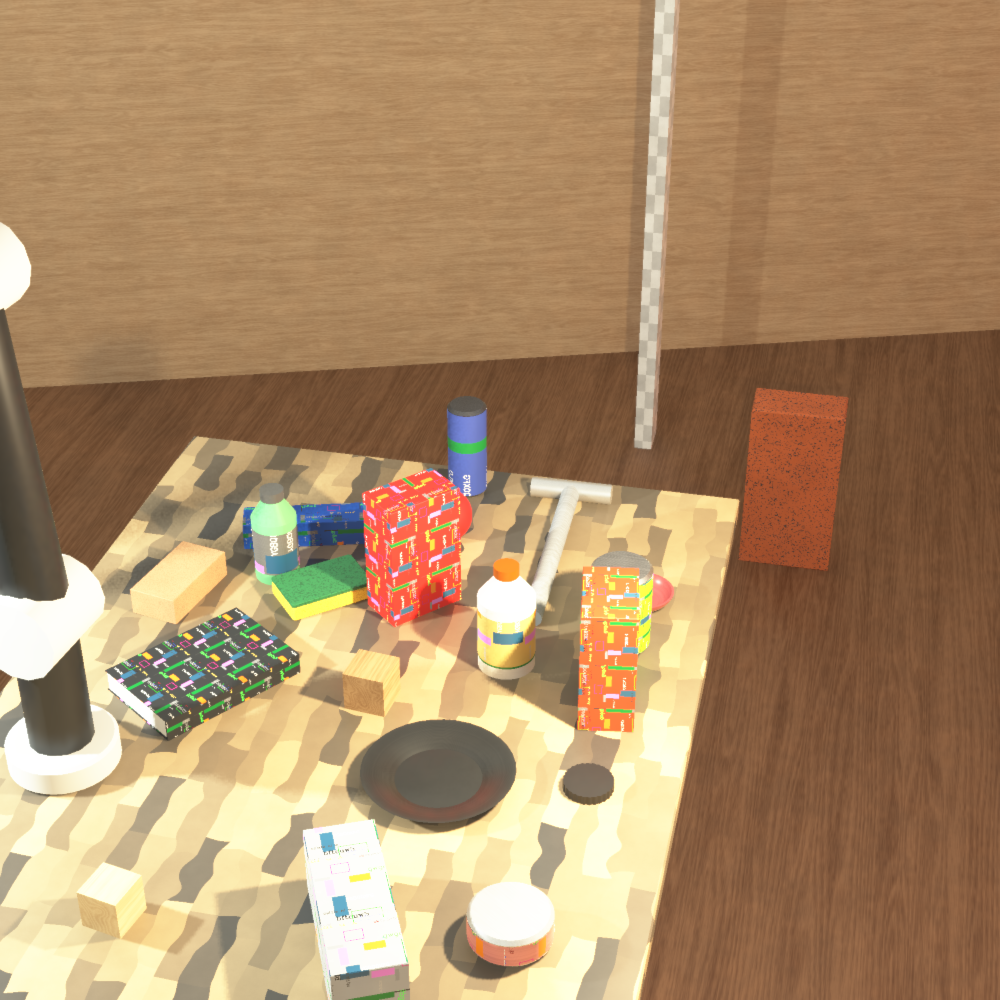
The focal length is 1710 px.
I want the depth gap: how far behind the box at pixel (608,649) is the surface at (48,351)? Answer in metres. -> 2.61 meters
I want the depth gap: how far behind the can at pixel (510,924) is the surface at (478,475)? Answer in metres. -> 0.70 meters
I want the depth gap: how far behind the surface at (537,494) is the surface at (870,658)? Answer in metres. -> 1.19 meters
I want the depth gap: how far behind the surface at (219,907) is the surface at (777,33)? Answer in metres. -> 2.58 meters
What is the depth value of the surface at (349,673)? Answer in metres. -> 1.94 meters
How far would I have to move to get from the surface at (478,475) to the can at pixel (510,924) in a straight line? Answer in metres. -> 0.83 meters
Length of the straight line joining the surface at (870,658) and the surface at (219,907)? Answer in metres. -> 2.10 meters
